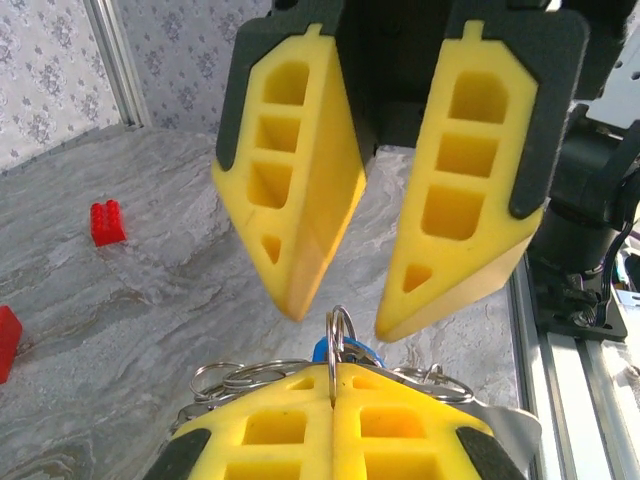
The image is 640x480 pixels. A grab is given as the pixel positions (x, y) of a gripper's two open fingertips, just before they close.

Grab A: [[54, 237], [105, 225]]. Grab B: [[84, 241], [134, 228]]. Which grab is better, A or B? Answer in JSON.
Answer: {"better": "B", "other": "finger_hits_object"}

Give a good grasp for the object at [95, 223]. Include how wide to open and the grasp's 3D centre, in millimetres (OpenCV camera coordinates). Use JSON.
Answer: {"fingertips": [[85, 231], [132, 220]], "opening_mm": 53, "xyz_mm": [-257, -18, 465]}

